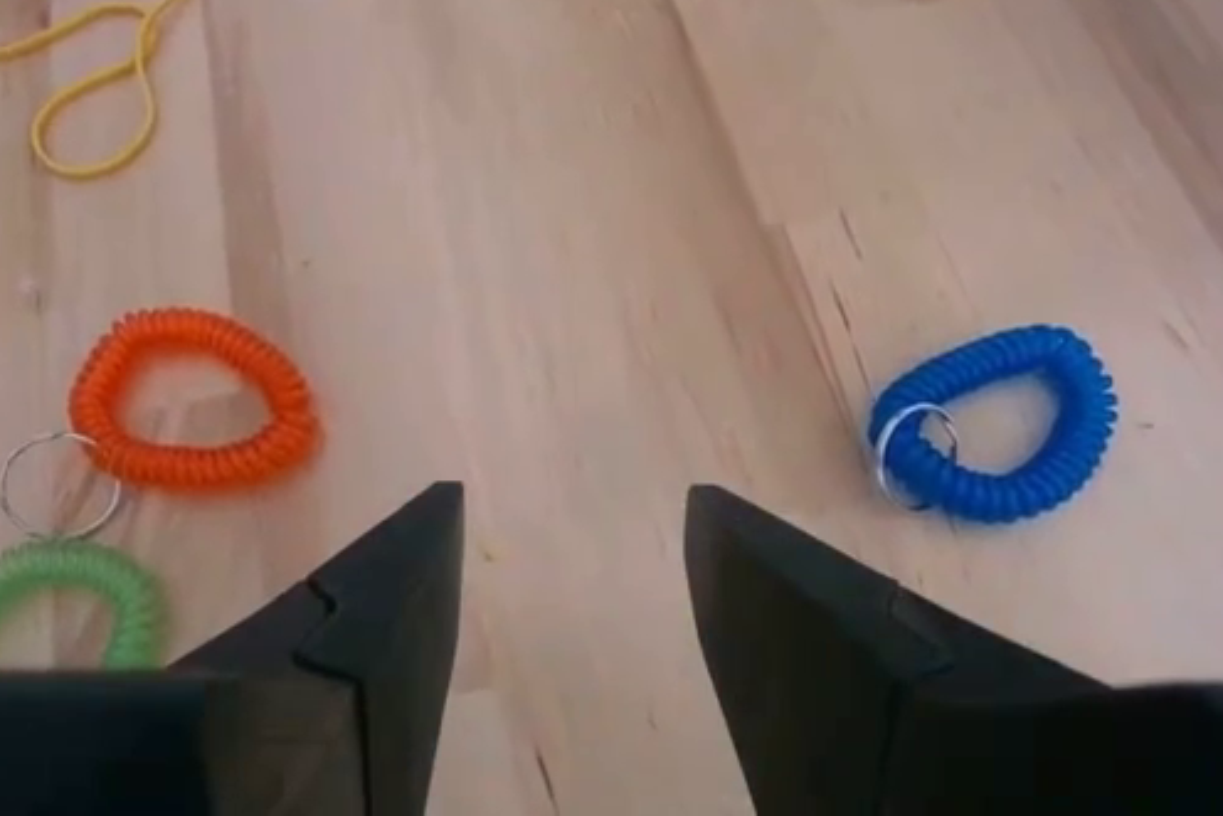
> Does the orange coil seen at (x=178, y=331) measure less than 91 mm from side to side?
Yes
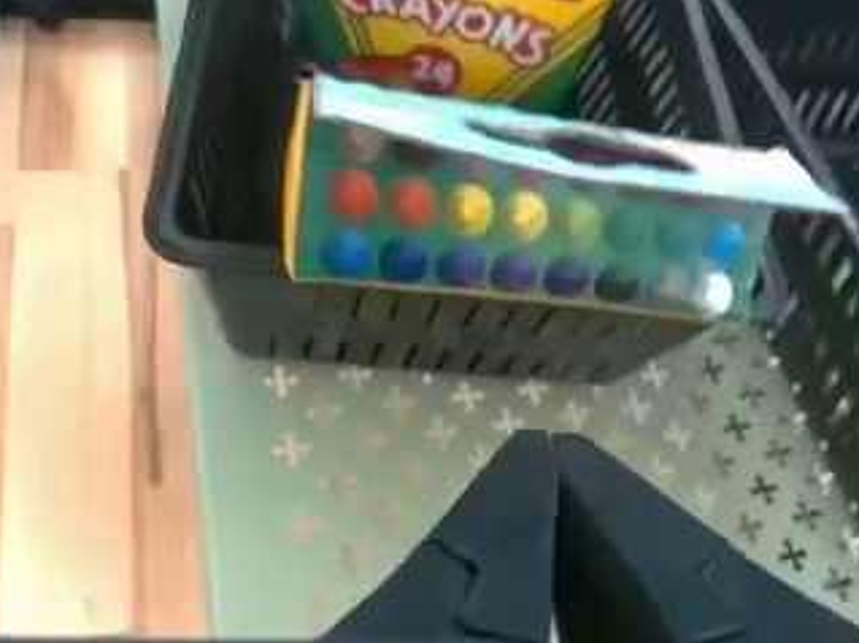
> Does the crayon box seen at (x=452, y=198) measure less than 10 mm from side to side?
No
